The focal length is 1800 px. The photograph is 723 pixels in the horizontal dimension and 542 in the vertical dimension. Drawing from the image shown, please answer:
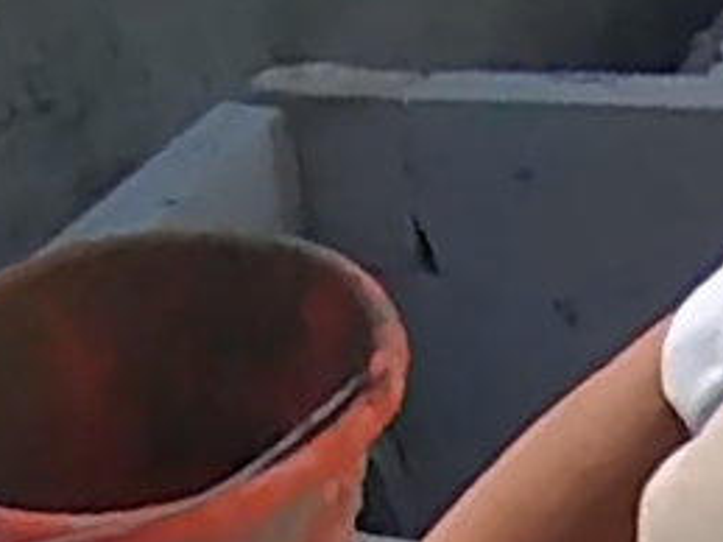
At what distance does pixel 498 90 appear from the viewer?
5.690 ft

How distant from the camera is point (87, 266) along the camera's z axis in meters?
0.888

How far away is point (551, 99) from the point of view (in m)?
1.718

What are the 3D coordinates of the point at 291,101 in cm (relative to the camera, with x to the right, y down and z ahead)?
(-6.9, -16.6, 177.3)

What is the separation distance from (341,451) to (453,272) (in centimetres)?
97.2

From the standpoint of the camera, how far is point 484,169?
1713 millimetres

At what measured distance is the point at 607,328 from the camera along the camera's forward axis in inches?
70.95

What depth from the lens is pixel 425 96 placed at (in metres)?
1.763

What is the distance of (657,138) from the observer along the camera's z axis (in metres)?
1.755

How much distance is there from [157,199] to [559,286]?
1.374 ft

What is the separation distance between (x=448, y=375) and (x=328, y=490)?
3.154ft

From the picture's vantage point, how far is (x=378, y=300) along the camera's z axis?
870mm

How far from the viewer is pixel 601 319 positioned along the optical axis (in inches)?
70.96

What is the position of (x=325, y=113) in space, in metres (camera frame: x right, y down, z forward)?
(-0.036, -0.154, 1.763)

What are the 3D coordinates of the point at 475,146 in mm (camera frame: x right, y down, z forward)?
(107, -117, 1708)
